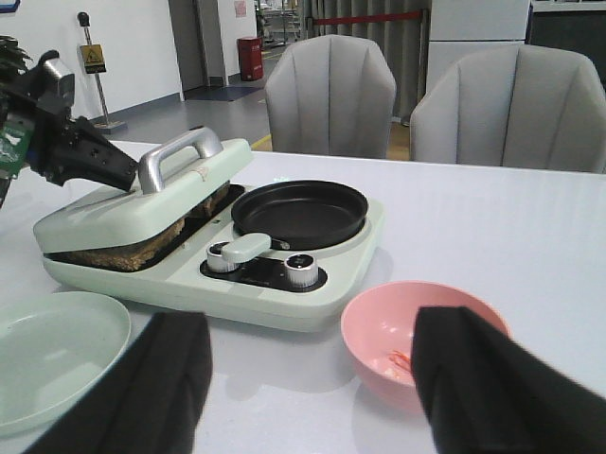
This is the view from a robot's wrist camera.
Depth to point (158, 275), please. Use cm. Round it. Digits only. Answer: 47
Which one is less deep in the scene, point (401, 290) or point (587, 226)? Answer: point (401, 290)
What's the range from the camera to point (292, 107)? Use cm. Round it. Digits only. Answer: 179
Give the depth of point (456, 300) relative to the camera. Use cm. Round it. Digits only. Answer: 42
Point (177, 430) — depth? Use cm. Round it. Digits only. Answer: 8
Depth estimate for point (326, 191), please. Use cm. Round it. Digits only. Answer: 61
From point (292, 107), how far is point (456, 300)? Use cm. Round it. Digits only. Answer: 147
